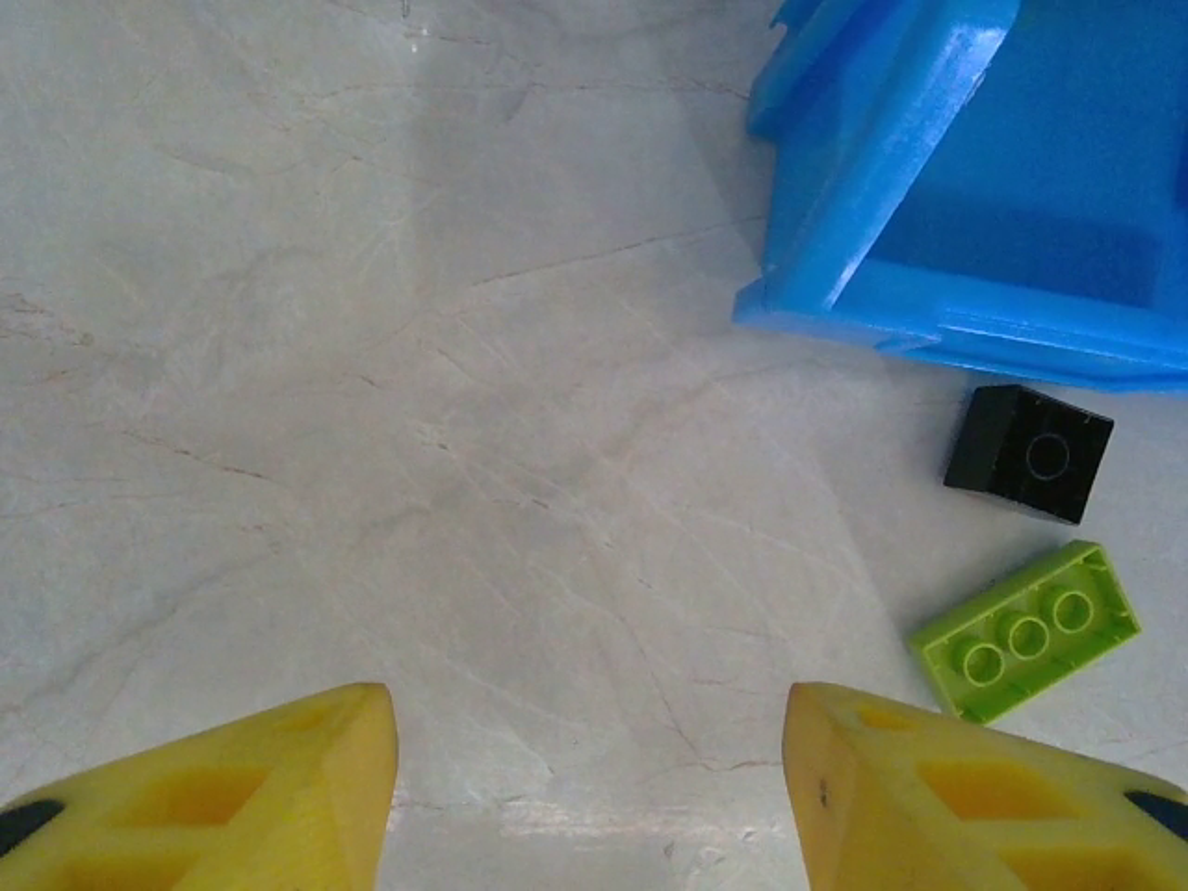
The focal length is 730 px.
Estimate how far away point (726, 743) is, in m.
0.22
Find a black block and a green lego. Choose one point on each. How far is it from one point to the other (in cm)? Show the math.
Black block: at (1029, 450), depth ≈ 20.3 cm
Green lego: at (1033, 630), depth ≈ 22.0 cm
Offset across the image ≈ 5.6 cm
Depth offset = 22.0 − 20.3 = 1.7 cm
Distance = √(offset across the image² + depth offset²) = √(5.6² + 1.7²) = 5.9 cm
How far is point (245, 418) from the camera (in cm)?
20.4
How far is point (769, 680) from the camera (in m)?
0.22
